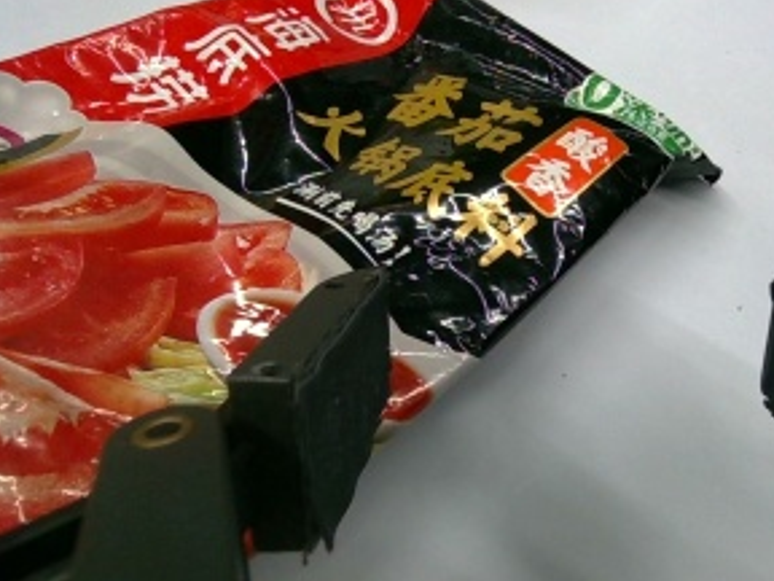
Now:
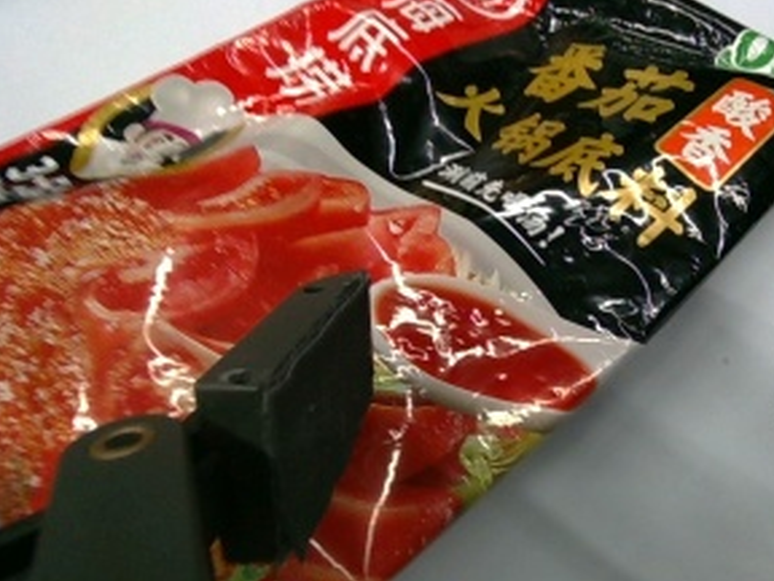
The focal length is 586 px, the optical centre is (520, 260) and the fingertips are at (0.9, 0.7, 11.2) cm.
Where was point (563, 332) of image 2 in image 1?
[402, 346]
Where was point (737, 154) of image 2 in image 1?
[575, 185]
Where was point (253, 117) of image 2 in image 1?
[93, 122]
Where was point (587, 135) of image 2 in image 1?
[440, 161]
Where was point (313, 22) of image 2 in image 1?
[168, 30]
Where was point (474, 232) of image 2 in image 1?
[322, 249]
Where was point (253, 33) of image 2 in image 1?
[100, 35]
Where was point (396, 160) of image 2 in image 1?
[249, 175]
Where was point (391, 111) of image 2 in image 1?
[246, 127]
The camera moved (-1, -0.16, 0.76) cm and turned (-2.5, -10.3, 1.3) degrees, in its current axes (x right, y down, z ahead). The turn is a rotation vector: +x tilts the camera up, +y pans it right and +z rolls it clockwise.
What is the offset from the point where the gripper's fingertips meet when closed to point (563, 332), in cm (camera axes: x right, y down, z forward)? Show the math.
Same point in image 1: (402, 346)
Lens distortion: small
Corrected for the turn = (402, 346) rotated by (2.5, 10.3, -1.3) degrees = (511, 320)
Parallax in x = 511 - 563 = -52 px
Pixels from centre = 511 - 520 = -9 px
Depth = (focal length * move right - pixels from centre * move ahead) / parallax = (586 * (-1) - (-9) * 0.76) / (-52) = (-586 - (-6.84)) / (-52) = -579.16 / (-52) = 11.1 cm
Right of the camera = (x - centre x) * depth / focal length = (563 - 520) * 11.1 / 586 = 0.8 cm
Down from the camera = (y - centre y) * depth / focal length = (332 - 260) * 11.1 / 586 = 1.4 cm
Offset = (right, down, depth) - fingertips = (0.8, 1.4, 11.1) - (0.9, 0.7, 11.2) = (-0.1, 0.7, -0.1) cm
Would the fingertips close on that exact spot? yes
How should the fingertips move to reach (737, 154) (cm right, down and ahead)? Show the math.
Same point in image 1: (575, 185)
Lens distortion: small
Corrected for the turn = (575, 185) rotated by (2.5, 10.3, -1.3) degrees = (683, 153)
Parallax in x = 683 - 737 = -54 px
Pixels from centre = 683 - 520 = 163 px
Depth = (focal length * move right - pixels from centre * move ahead) / parallax = (586 * (-1) - 163 * 0.76) / (-54) = (-586 - 123.88) / (-54) = -709.88 / (-54) = 13.1 cm
Right of the camera = (x - centre x) * depth / focal length = (737 - 520) * 13.1 / 586 = 4.9 cm
Down from the camera = (y - centre y) * depth / focal length = (154 - 260) * 13.1 / 586 = -2.4 cm
Offset = (right, down, depth) - fingertips = (4.9, -2.4, 13.1) - (0.9, 0.7, 11.2) = (4.0, -3.1, 1.9) cm
Would the fingertips close on that exact spot? no
